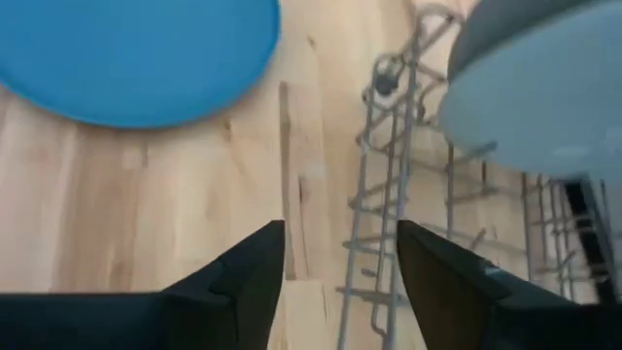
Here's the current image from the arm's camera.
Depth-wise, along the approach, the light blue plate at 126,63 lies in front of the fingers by 20.5 centimetres.
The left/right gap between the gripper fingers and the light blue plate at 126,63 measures 18.0 centimetres to the left.
